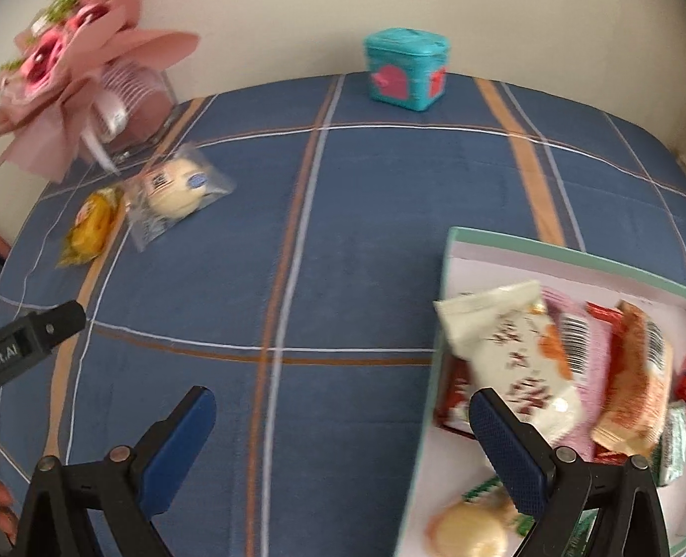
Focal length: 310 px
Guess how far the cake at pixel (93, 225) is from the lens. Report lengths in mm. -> Estimated at 243 millimeters.
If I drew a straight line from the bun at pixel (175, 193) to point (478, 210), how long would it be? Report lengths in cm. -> About 25.5 centimeters apart.
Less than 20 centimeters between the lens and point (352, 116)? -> no
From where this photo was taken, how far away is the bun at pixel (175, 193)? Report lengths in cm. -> Approximately 22.9 centimeters.
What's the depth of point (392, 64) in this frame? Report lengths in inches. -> 10.5 inches or so.
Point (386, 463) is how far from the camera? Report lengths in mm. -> 150 millimeters, roughly.
